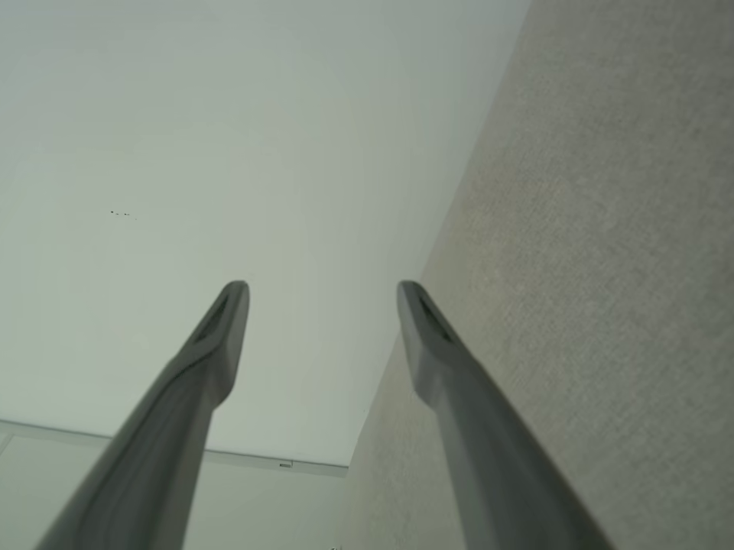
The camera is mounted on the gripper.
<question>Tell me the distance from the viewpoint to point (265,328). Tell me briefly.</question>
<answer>Point (265,328) is at a depth of 79.7 cm.</answer>
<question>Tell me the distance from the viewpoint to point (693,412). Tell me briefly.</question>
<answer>Looking through the camera, point (693,412) is about 14.8 cm away.</answer>
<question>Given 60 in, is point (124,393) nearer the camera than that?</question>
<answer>Yes</answer>
